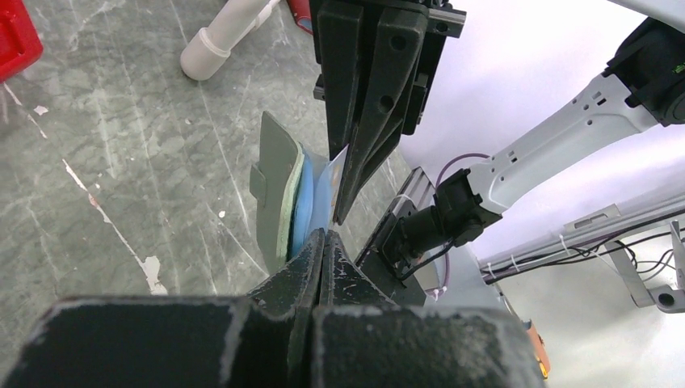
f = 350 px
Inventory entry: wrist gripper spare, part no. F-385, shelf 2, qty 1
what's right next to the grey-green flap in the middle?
blue card-like sheets
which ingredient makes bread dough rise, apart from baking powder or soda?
yeast
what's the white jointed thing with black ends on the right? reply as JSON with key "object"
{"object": "robot arm"}
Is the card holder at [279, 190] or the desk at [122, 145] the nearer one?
Looking at the card holder at [279, 190] and the desk at [122, 145], the camera sits closer to the card holder.
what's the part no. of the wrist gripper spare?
F-385
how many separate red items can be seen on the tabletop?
two
